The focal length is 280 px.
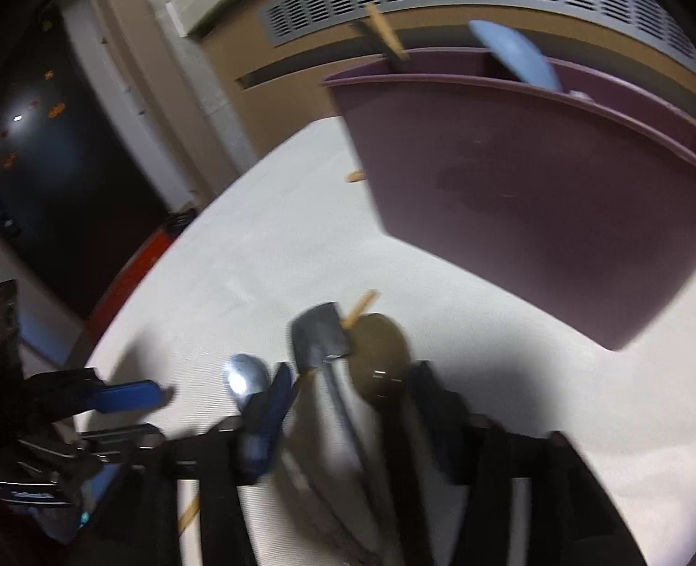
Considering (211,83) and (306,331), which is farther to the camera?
(211,83)

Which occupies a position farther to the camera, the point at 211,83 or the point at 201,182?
the point at 201,182

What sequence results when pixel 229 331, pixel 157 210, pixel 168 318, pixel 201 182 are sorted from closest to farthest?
pixel 229 331
pixel 168 318
pixel 201 182
pixel 157 210

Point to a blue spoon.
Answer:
[514, 54]

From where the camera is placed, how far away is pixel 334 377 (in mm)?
133

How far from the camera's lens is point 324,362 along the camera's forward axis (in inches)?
5.45

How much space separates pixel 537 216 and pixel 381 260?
0.329 feet

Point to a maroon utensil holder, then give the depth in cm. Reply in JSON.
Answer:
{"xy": [537, 214], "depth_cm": 8.3}

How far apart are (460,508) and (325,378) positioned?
0.09m

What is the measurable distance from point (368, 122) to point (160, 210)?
1.84 metres

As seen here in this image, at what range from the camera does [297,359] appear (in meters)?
0.14

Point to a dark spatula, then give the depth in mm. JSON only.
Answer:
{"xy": [322, 338], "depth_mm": 147}

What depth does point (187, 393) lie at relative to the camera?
152 millimetres

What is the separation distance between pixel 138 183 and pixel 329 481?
72.75 inches

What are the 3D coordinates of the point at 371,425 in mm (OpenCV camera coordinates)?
(10, 62, 112)

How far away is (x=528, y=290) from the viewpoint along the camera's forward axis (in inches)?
4.49

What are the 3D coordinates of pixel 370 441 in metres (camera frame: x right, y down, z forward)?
(0.010, 0.068, 0.108)

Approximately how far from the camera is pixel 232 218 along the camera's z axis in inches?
10.50

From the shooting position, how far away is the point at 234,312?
0.598 feet

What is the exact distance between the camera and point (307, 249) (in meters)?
0.20

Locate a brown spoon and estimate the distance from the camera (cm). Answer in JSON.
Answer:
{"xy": [380, 352], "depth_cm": 13.1}
